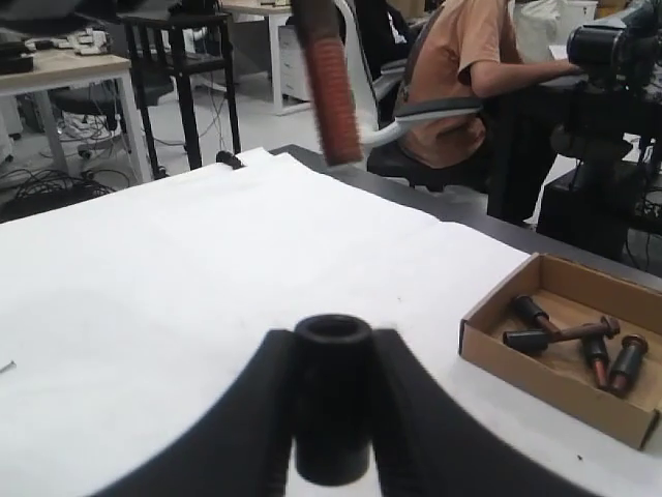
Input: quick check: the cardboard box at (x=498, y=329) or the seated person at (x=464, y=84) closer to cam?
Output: Of the seated person at (x=464, y=84) and the cardboard box at (x=498, y=329), the one nearer the lens is the cardboard box.
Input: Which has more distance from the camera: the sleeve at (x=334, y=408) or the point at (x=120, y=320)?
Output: Comparing the point at (x=120, y=320) with the sleeve at (x=334, y=408), the object at greater depth is the point at (x=120, y=320).
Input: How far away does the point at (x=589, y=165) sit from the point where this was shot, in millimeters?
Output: The distance from the camera to the point at (x=589, y=165) is 1802 millimeters.
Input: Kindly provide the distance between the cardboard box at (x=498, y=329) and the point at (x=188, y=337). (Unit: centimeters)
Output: In the real scene, the cardboard box at (x=498, y=329) and the point at (x=188, y=337) are separated by 29.1 centimeters, point to point.
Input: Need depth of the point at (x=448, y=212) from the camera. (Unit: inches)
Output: The range from the camera to the point at (x=448, y=212) is 27.8 inches.
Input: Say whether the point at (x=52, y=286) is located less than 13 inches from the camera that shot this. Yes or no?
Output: No.
